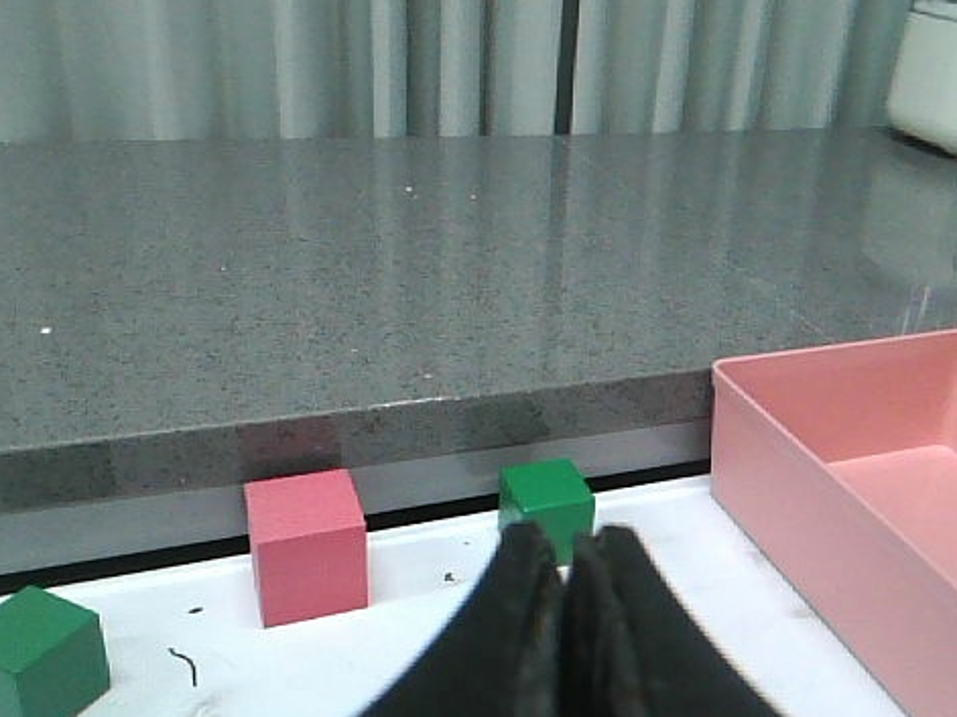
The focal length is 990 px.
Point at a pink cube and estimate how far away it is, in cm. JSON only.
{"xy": [305, 516], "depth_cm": 56.1}
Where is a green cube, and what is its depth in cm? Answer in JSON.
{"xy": [31, 663], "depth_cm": 46.6}
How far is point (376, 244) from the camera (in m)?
0.848
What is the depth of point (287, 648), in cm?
55.3
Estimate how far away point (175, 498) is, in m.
0.589
